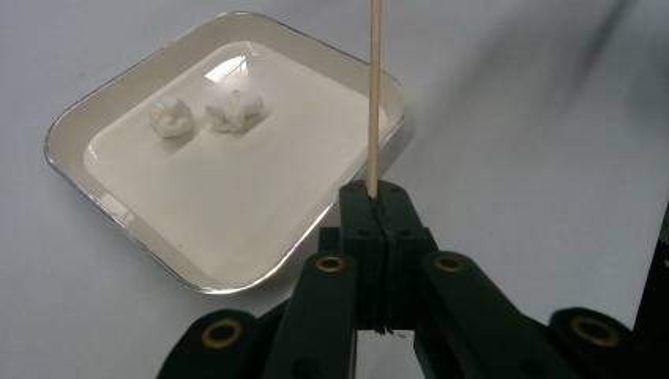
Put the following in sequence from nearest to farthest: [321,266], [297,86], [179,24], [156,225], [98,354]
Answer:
1. [321,266]
2. [98,354]
3. [156,225]
4. [297,86]
5. [179,24]

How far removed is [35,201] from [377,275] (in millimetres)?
192

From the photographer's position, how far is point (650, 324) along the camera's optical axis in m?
0.14

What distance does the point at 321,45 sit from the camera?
21.0 centimetres

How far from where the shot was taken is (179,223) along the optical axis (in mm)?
167

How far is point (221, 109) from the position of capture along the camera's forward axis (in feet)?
0.61

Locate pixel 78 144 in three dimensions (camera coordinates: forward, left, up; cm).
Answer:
(18.6, 14.1, 2.5)

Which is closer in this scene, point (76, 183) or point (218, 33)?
point (76, 183)

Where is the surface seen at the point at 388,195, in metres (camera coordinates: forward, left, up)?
(0.096, -0.015, -0.001)

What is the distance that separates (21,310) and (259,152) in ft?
0.41

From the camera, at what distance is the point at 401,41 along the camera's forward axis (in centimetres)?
24.1

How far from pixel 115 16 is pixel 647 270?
368mm

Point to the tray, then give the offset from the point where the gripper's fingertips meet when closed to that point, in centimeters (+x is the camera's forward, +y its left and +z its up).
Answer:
(119, 213), offset (5.0, 11.3, -0.4)

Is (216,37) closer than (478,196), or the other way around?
(478,196)

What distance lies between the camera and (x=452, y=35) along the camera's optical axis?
245mm

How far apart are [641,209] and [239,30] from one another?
0.845ft

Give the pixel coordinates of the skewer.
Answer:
(374, 95)

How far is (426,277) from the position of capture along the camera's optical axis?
0.07 metres

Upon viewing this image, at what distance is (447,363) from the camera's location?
6.1 centimetres
